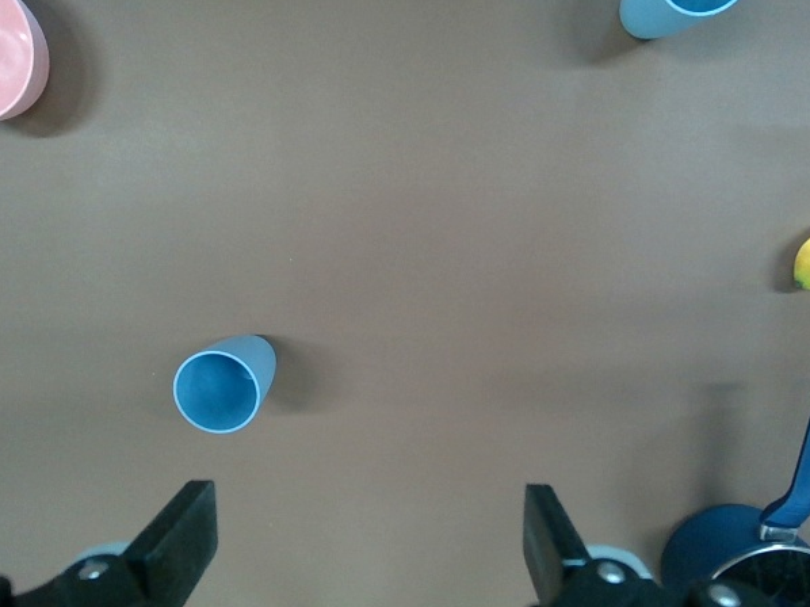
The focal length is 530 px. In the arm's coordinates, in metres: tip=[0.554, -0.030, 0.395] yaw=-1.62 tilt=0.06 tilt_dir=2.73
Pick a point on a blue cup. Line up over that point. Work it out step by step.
Blue cup: pixel (221, 385)
Going straight down, the gripper lands at: (403, 298)
Offset right in the picture: about -0.186 m
Offset up in the picture: about -0.081 m
Picture right, in the arm's axes = (cos(yaw), sin(yaw)) = (cos(-1.62), sin(-1.62)) = (-0.049, -0.999)
Picture up, in the arm's axes = (-sin(yaw), cos(yaw)) = (0.999, -0.049)
Move = offset right * picture right + offset up * picture up = -0.186 * (-0.049, -0.999) + (-0.081) * (0.999, -0.049) = (-0.072, 0.190) m
Goal = tip + move = (0.554, -0.030) + (-0.072, 0.190) = (0.482, 0.160) m
Distance to move = sqrt((-0.072)^2 + 0.190^2) = 0.203 m
Lined up before moving (within 0.02 m)? 0.203 >= 0.02, so no
